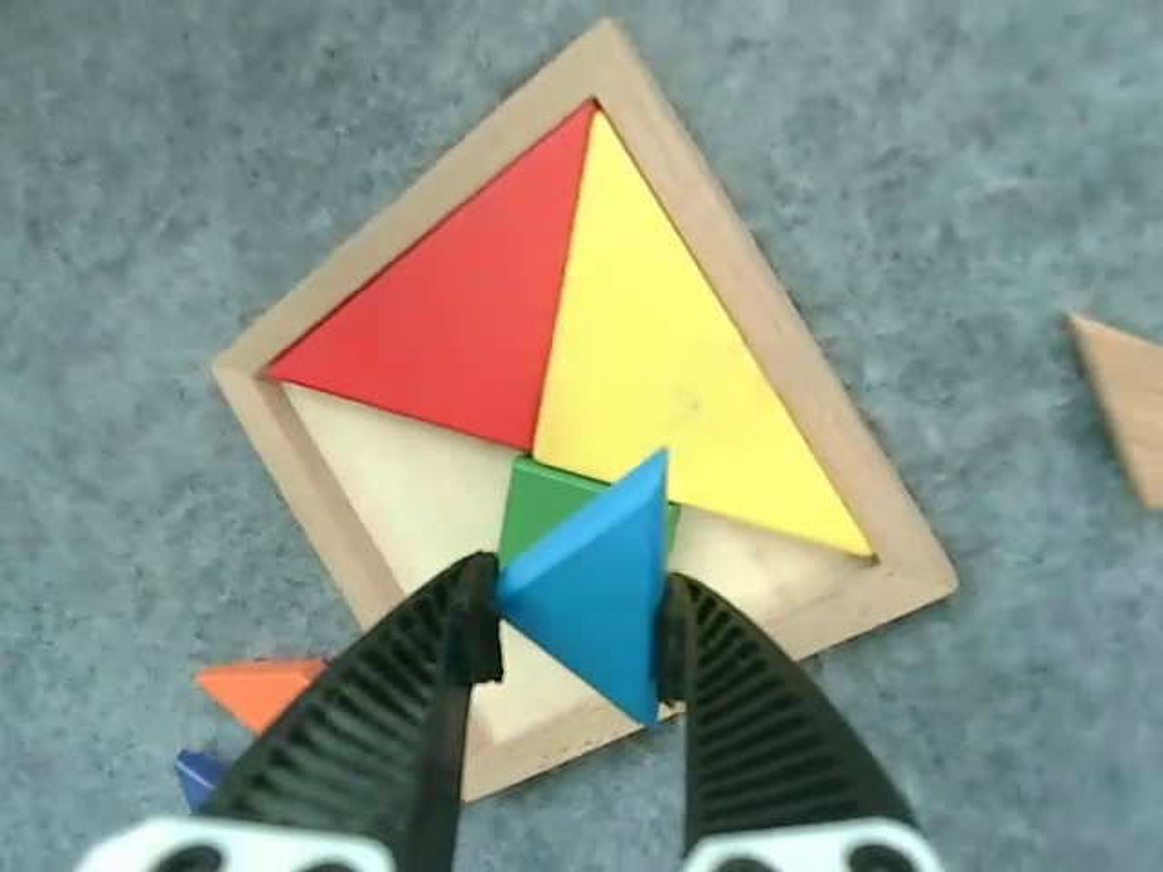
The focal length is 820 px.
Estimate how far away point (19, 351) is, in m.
0.23
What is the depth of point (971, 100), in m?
0.14
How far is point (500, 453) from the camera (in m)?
0.18
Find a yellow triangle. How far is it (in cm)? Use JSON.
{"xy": [673, 382], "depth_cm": 15.4}
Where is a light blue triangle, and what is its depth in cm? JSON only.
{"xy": [600, 582], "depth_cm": 11.6}
